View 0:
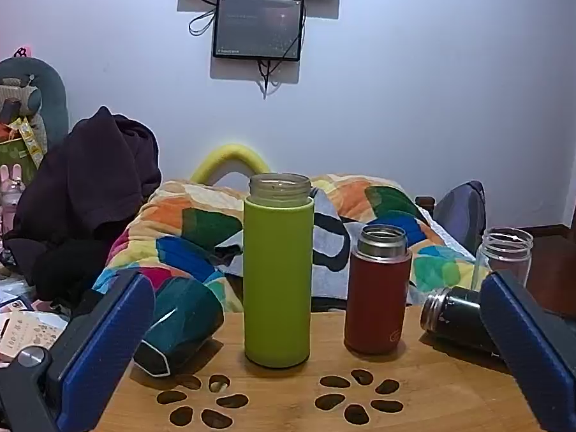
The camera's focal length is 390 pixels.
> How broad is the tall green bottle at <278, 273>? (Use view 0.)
Around 5.9 centimeters.
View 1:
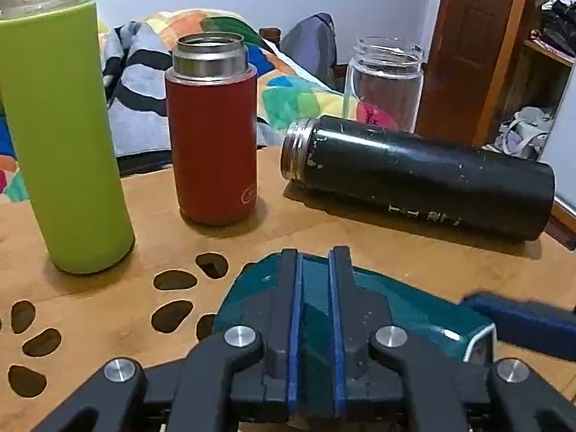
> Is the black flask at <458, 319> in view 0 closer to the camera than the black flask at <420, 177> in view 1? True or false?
False.
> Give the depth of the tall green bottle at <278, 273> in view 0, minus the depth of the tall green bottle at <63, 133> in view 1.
14.9 centimeters.
